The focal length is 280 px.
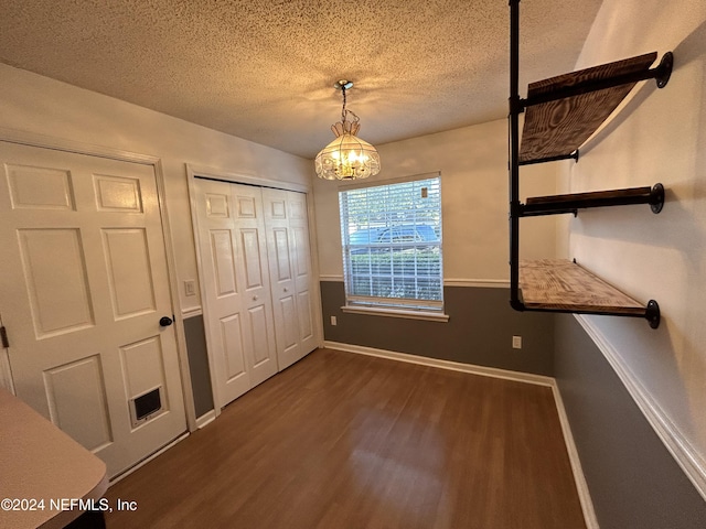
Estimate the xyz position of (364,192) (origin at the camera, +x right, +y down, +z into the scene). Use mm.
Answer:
(132, -823, 3156)

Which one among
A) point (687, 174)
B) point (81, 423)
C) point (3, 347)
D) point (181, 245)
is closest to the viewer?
point (687, 174)

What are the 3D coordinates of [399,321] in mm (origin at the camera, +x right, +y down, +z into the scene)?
(521, 632, 3082)

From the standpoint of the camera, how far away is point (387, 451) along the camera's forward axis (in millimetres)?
1849

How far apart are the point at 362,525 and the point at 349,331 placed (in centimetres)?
211

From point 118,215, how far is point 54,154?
41cm

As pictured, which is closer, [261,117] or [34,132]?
[34,132]

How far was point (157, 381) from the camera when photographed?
6.46 ft

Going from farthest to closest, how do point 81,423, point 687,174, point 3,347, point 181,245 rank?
point 181,245 → point 81,423 → point 3,347 → point 687,174

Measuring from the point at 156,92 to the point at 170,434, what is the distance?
2336 millimetres

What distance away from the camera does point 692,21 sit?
1.95 ft

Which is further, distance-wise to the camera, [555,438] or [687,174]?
[555,438]

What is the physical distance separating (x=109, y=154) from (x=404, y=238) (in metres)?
2.46

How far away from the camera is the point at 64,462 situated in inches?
29.3

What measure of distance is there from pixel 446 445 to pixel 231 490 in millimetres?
1363

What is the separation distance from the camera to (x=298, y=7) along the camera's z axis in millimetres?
1127

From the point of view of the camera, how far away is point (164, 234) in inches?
78.8

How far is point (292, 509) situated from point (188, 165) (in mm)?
2372

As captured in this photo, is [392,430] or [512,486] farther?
[392,430]

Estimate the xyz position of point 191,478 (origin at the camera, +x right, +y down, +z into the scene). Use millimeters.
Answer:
(-1001, 1329, 1717)

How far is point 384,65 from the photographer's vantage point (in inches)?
61.3

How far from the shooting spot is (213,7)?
43.6 inches

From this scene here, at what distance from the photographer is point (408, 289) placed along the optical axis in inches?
120
